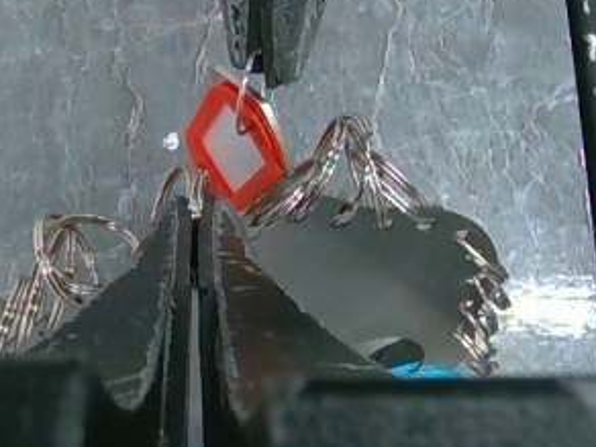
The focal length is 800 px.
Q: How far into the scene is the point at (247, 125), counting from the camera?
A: 0.148 metres
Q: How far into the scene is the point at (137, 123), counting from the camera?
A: 0.303 metres
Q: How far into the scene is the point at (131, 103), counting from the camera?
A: 0.305 metres
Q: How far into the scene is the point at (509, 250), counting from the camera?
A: 0.285 metres
